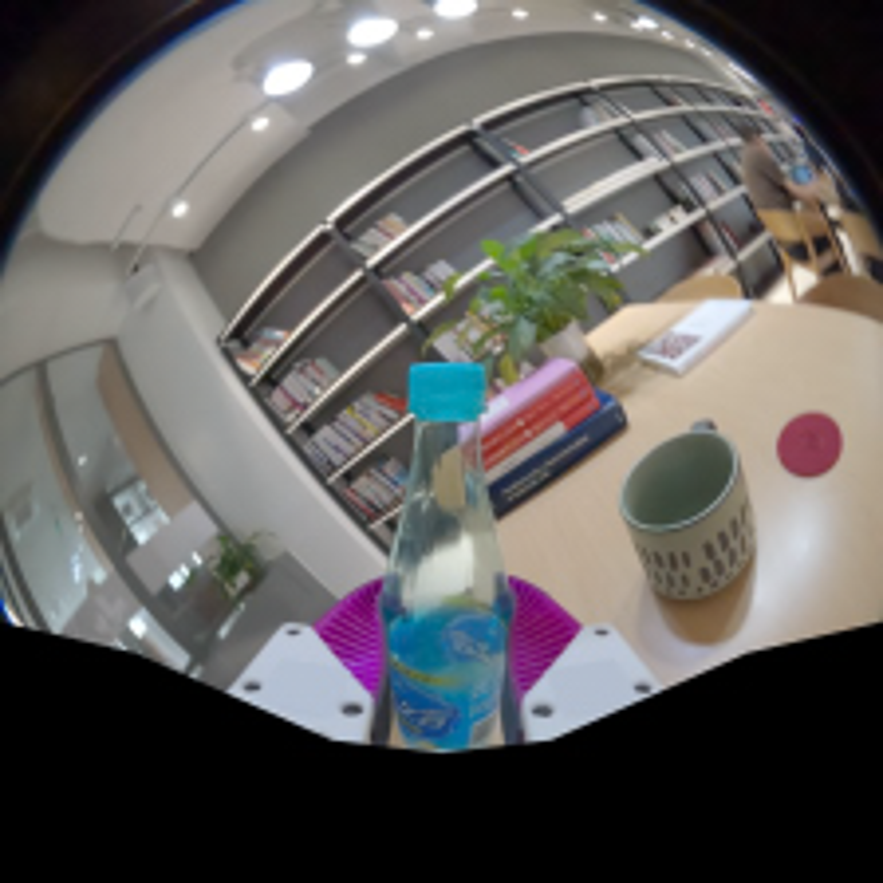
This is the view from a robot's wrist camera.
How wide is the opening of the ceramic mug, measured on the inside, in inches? 3.5
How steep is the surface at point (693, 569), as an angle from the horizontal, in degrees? 88
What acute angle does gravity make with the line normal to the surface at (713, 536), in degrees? 89
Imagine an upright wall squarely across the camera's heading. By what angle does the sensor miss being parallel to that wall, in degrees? 10
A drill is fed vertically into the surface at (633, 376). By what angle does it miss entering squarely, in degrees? 0
